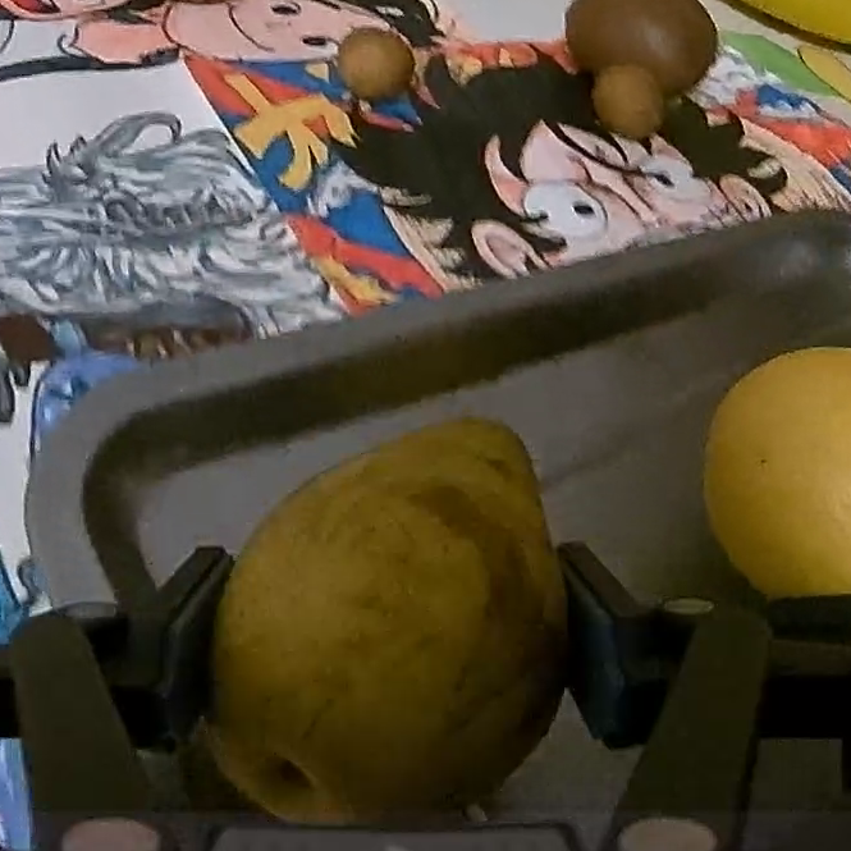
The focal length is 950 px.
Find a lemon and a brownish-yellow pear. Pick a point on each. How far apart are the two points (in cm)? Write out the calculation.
Lemon: at (837, 490), depth ≈ 15.9 cm
Brownish-yellow pear: at (393, 664), depth ≈ 11.1 cm
Gap across the image ≈ 8.3 cm
Depth gap = 15.9 - 11.1 = 4.8 cm
Straight-line distance = sqrt(gap across the image^2 + depth gap^2) = sqrt(8.3^2 + 4.8^2) = 9.6 cm
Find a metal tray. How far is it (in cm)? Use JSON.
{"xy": [508, 307], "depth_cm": 24.3}
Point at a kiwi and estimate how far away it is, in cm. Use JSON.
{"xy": [640, 30], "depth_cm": 34.8}
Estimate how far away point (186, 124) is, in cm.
29.1
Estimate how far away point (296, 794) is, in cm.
11.5
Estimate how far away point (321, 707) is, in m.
0.110
